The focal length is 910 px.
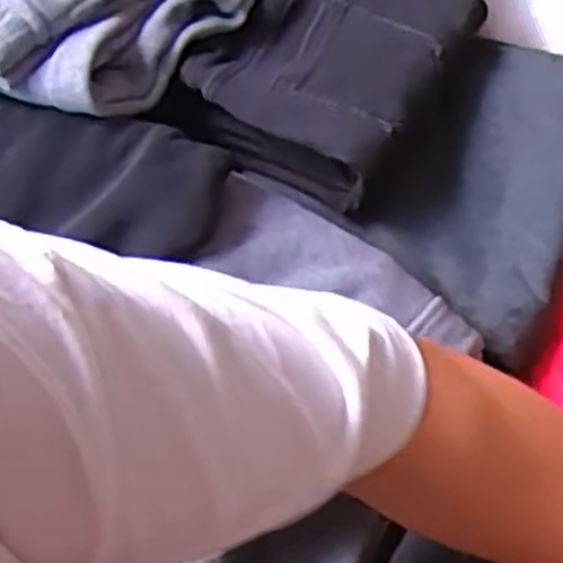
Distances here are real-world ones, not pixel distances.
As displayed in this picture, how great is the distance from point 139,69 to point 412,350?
0.37 meters

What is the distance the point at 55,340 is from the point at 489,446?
189 mm

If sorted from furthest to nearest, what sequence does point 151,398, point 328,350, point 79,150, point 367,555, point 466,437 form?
point 79,150 → point 367,555 → point 466,437 → point 328,350 → point 151,398

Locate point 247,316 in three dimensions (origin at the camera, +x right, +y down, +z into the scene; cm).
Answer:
(-1.2, 1.2, 31.6)

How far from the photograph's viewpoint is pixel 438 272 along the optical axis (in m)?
0.66

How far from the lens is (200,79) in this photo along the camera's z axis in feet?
2.14

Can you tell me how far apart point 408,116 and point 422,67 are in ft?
0.13

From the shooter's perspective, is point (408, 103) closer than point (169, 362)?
No

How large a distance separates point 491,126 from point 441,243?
10.0 centimetres

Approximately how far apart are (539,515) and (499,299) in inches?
12.02

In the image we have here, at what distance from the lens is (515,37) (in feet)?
2.52

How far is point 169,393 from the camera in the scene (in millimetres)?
270

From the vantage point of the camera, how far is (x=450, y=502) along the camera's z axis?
1.230 ft

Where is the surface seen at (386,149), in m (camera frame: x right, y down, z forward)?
(0.075, -0.095, 0.653)

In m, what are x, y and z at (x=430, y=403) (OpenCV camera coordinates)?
(0.057, 0.047, 0.356)

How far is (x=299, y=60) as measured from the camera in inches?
26.24

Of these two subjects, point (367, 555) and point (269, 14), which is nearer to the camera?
point (367, 555)

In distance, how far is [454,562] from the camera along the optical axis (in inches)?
20.49

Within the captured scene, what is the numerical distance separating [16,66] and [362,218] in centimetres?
26.5

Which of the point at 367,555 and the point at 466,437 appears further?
the point at 367,555

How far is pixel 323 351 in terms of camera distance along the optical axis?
0.33 meters

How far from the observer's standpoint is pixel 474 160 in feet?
2.25

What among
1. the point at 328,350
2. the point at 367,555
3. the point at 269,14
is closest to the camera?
the point at 328,350
